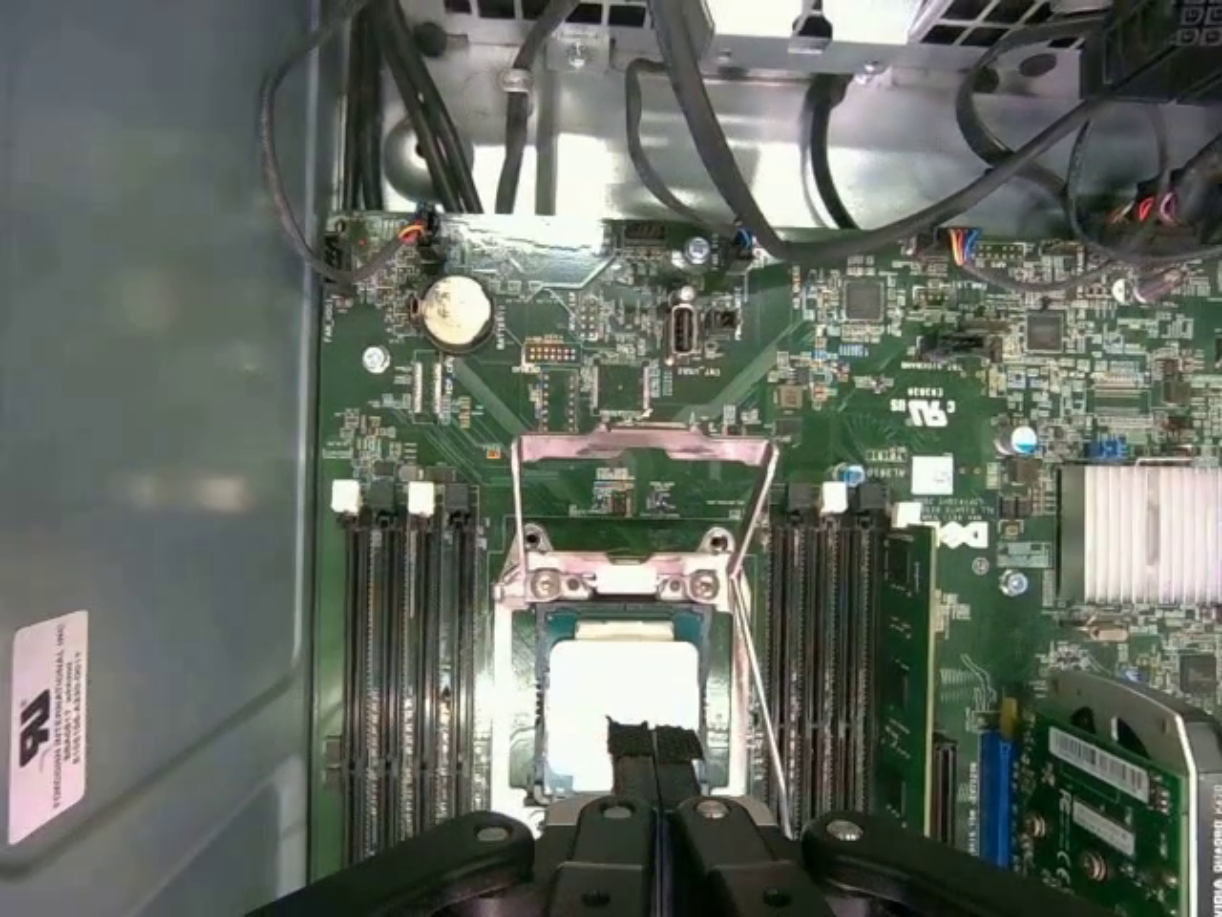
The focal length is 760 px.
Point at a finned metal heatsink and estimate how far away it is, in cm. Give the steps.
Pixel: (1138, 524)
Edge pixels: (1140, 465), (1140, 602)
Size in pixels = 602 - 465 = 137 px
Physical size ~ 4.2 cm
Distance from the camera = focal length * physical size / size in pixels = 760 * 4.2 / 137 = 23.3 cm
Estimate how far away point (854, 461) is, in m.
0.23
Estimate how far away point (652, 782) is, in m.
0.13
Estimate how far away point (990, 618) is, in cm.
23.4
